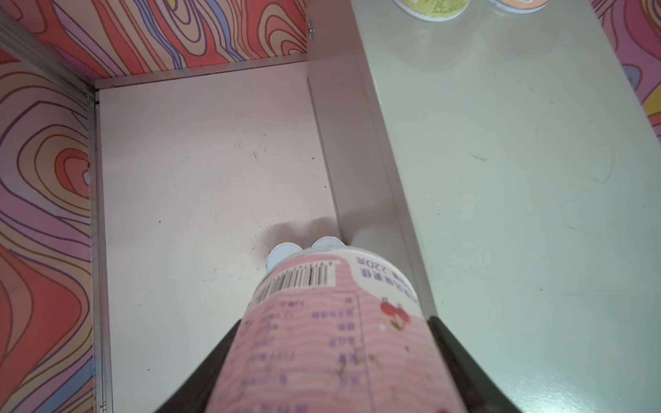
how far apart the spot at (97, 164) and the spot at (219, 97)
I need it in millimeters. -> Around 290 mm, point to point.
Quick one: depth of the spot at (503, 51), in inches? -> Close to 7.2 in.
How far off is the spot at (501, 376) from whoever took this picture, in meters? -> The camera is 0.134 m from the spot at (501, 376).
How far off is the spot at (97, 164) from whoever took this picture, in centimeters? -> Close to 49.8 cm.
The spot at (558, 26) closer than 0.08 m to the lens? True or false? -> False.
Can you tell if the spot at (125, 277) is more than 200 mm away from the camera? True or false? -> True.
